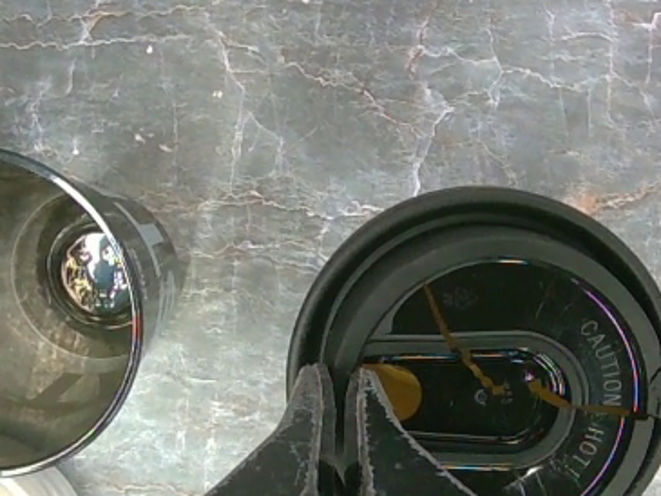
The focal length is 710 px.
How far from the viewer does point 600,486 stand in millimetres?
148

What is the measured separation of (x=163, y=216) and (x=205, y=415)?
0.267 feet

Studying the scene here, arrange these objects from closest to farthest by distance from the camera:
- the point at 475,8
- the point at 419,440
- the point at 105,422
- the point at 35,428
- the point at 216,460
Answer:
the point at 419,440, the point at 105,422, the point at 35,428, the point at 475,8, the point at 216,460

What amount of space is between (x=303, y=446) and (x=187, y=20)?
0.694 ft

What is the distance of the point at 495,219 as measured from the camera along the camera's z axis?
152mm

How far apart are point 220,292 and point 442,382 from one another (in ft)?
0.479

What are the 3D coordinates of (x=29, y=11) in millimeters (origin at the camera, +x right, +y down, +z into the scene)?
(-113, -89, 273)

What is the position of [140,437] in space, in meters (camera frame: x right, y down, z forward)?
(-0.077, 0.077, 0.287)

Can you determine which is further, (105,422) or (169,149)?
(169,149)

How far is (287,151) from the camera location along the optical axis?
10.76 inches

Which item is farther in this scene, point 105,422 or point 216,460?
point 216,460

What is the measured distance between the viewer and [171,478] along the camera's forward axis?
11.35 inches

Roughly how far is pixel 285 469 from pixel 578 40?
226mm

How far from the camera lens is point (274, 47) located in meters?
0.270

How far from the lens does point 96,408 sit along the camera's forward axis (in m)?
0.207

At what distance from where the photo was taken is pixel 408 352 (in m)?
0.149

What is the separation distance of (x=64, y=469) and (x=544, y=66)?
9.81 inches

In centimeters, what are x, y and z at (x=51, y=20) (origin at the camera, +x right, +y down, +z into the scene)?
(-10.5, -8.5, 27.3)

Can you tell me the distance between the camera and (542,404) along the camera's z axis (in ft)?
0.494

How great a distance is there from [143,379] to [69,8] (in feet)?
0.476

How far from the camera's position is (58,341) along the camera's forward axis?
0.918ft

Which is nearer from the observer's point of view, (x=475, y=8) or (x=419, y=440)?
(x=419, y=440)

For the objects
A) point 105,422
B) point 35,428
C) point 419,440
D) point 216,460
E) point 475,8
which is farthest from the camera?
point 216,460
